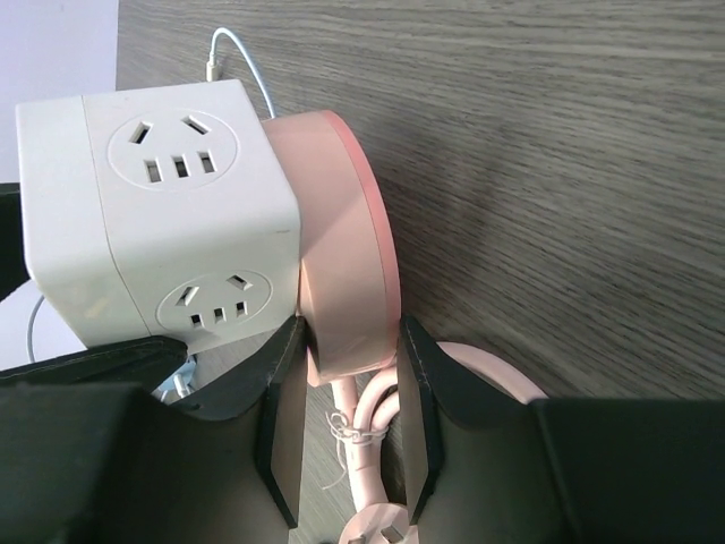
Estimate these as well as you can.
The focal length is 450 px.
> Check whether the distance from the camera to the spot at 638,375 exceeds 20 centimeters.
No.
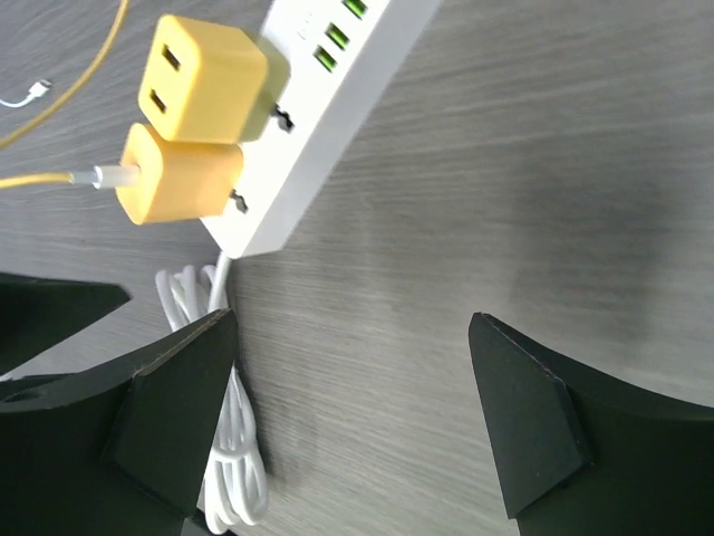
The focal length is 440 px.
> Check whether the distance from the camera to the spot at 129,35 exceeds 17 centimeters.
Yes.
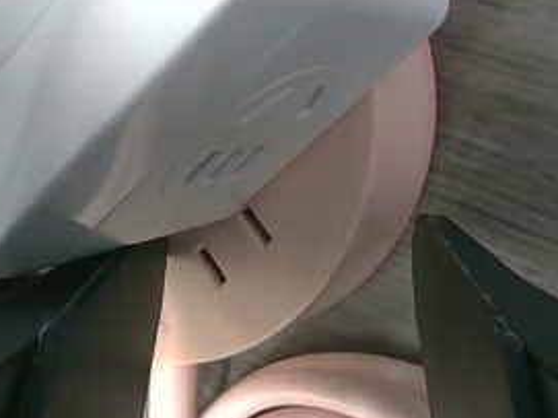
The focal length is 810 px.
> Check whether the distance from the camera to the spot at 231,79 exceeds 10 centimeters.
No.
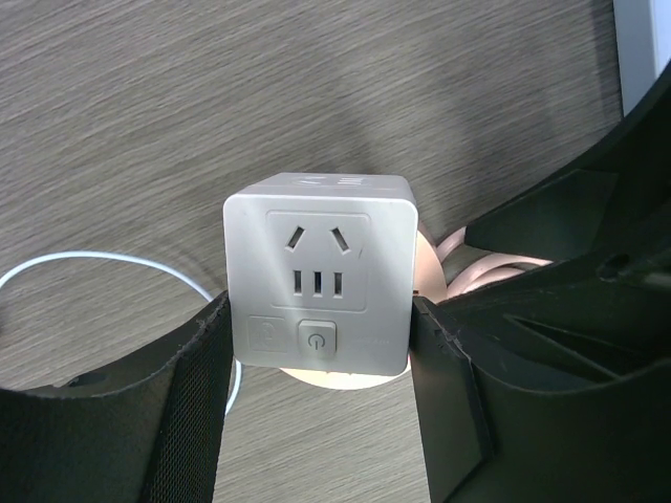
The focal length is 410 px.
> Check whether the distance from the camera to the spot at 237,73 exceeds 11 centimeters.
Yes.
